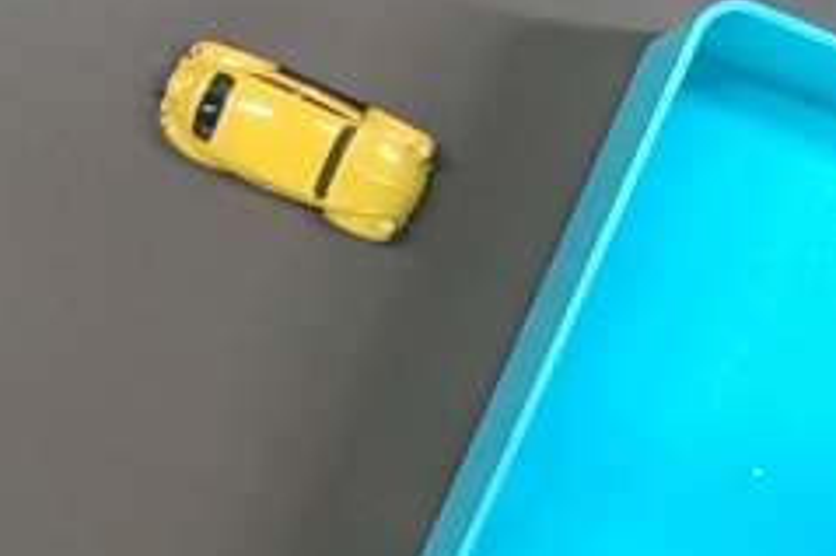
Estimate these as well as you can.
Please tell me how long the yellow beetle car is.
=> 4.2in
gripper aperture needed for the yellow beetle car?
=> 1.8in
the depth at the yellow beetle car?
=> 20.0in
